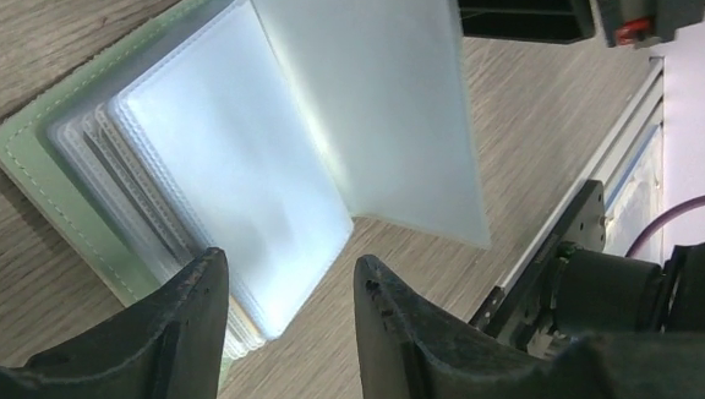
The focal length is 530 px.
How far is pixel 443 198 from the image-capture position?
0.577 ft

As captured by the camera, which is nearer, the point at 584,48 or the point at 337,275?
the point at 337,275

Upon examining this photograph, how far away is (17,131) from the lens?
119mm

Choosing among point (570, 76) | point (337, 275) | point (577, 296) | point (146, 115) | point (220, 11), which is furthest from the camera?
point (570, 76)

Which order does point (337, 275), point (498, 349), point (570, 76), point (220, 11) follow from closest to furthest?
point (498, 349)
point (220, 11)
point (337, 275)
point (570, 76)

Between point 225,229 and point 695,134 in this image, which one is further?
point 695,134

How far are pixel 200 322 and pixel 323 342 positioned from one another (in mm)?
124

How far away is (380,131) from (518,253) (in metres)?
0.223

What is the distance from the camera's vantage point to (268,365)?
198mm

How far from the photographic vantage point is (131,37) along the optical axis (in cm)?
13.9

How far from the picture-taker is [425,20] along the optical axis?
14.1cm

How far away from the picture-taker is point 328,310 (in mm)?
221

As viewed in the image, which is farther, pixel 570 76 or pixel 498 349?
pixel 570 76

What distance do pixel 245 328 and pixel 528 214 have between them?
25.2 centimetres

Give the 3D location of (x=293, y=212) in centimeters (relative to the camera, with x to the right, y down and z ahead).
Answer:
(-1.9, 0.4, 17.0)

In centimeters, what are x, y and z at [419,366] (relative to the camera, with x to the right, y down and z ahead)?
(0.9, 2.3, 7.3)

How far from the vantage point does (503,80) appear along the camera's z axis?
312 millimetres

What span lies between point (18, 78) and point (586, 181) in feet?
1.376

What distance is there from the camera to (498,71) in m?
0.307

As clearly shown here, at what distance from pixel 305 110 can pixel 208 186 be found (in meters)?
0.047

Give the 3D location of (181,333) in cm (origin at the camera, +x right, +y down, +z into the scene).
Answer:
(-2.9, 2.3, 8.7)

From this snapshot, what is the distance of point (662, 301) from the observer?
0.341m

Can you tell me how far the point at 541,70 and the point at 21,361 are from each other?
12.89 inches
